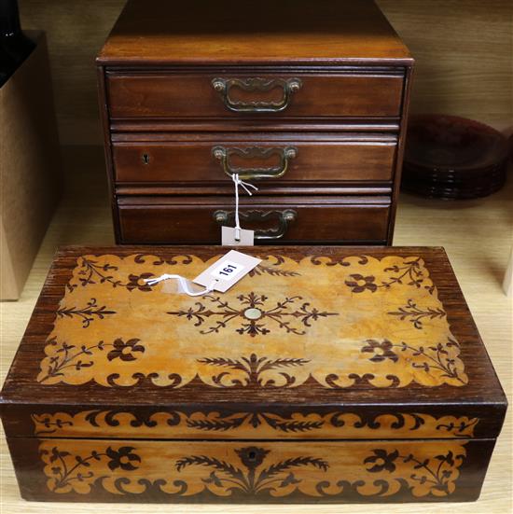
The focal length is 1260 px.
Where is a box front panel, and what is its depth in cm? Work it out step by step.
Position in the image: (252, 471)
Opposite edges: (17, 467), (483, 471)
Apparent span = sqrt((483 - 17)^2 + (471 - 467)^2) = 466 px
Physical span ≈ 41.3 cm
Distance from the camera = focal length * physical span / apparent span = 1260 * 41.3 / 466 = 111.7 cm
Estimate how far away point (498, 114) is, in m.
1.727
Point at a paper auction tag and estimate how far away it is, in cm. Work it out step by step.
Position in the image: (228, 270)
Opposite edges: (195, 283), (259, 258)
Apparent span = sqrt((259 - 195)^2 + (283 - 258)^2) = 69 px
Physical span ≈ 6.7 cm
Distance from the camera = focal length * physical span / apparent span = 1260 * 6.7 / 69 = 122.3 cm
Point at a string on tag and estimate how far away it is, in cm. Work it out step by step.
Position in the image: (182, 284)
Opposite edges: (145, 279), (213, 290)
Apparent span = sqrt((213 - 145)^2 + (290 - 279)^2) = 69 px
Physical span ≈ 6.6 cm
Distance from the camera = focal length * physical span / apparent span = 1260 * 6.6 / 69 = 120.5 cm
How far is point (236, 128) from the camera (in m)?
1.309
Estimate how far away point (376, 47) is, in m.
1.295
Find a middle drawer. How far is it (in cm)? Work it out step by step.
Position in the image: (255, 159)
Opposite edges: (115, 159), (395, 159)
Apparent span = 395 - 115 = 280 px
Physical span ≈ 29.4 cm
Distance from the camera = focal length * physical span / apparent span = 1260 * 29.4 / 280 = 132.3 cm
